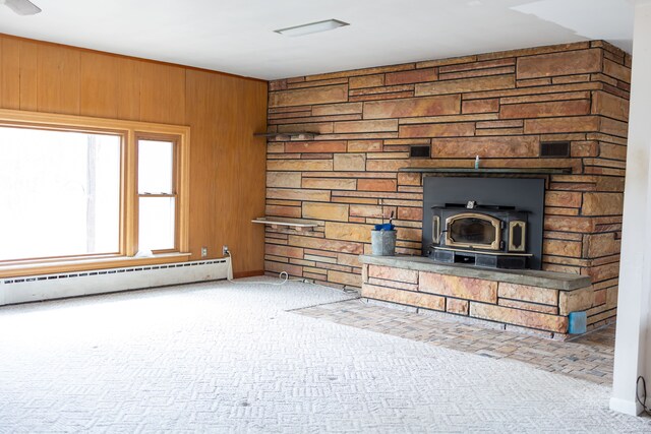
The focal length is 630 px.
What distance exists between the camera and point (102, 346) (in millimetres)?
4621

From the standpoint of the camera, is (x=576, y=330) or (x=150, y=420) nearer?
(x=150, y=420)

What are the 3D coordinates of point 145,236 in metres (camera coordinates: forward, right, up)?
(7.01, -1.99, -0.21)

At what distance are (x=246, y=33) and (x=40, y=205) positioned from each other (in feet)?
8.84

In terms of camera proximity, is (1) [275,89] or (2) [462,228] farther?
(1) [275,89]

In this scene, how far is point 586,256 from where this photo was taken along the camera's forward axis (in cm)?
543

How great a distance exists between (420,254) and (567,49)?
7.89 ft

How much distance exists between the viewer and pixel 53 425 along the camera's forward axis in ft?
10.4

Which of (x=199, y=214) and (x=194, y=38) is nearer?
(x=194, y=38)

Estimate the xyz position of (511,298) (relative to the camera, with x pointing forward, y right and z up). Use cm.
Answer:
(543, 160, -70)

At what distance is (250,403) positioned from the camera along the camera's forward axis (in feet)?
11.6

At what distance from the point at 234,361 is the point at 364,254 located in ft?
9.20

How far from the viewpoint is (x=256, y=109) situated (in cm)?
797

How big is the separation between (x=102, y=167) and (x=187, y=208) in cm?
107

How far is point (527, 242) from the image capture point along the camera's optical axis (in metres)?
5.68

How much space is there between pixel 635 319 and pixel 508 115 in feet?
9.28

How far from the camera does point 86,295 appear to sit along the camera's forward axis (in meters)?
6.45

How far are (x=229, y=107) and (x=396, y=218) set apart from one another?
2492mm

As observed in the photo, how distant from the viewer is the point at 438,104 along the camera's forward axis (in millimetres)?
6387

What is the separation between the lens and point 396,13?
4.78 m

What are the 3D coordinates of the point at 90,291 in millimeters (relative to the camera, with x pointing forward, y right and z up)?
(6461, -2407, -759)

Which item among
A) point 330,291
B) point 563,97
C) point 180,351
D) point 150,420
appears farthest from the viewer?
point 330,291

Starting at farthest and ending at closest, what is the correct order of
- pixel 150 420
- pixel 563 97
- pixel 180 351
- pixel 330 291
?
pixel 330 291 > pixel 563 97 > pixel 180 351 > pixel 150 420
